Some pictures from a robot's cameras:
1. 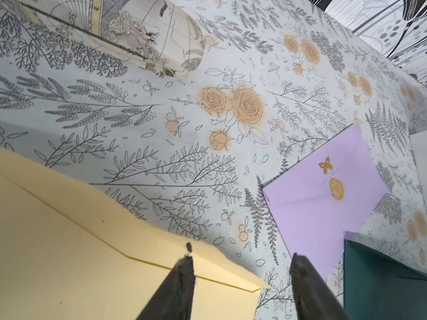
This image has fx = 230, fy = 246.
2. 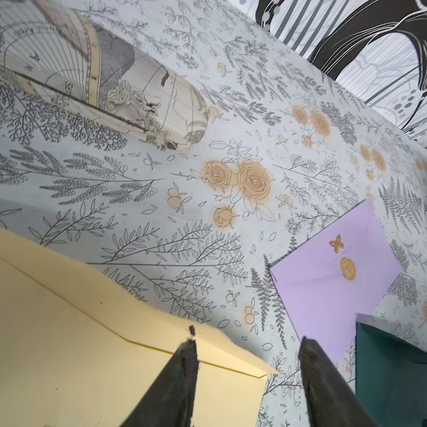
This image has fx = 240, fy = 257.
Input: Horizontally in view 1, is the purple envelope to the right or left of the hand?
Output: Right
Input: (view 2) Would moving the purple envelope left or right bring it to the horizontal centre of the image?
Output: Left
